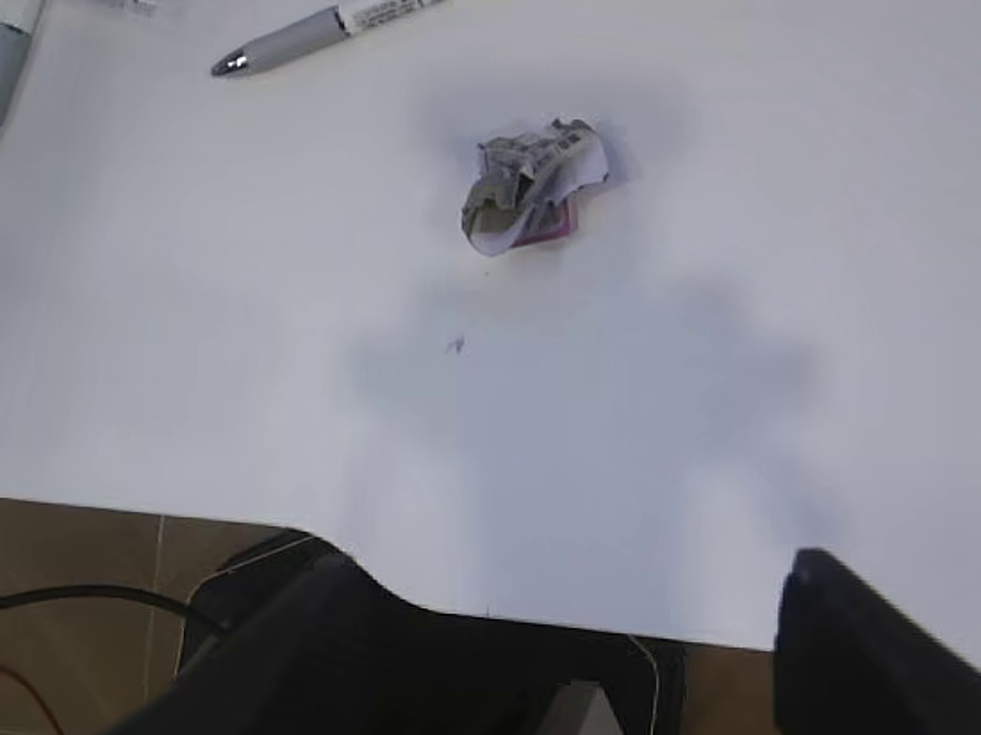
how far left right up down to get on the grey pen at (18, 43)
A rough figure will do.
212 millimeters to the left; 56 millimeters up
how far left right up down to get on the silver pen at (279, 52)
A rough figure will do.
103 millimeters to the left; 53 millimeters up
how far left right up down to get on the paper at (521, 204)
A rough figure will do.
11 millimeters to the left; 9 millimeters up
Project the fingertip-to-grey pen at (18, 43) vector onto the approach axis: how long is it? A rough figure will do.
about 283 millimeters
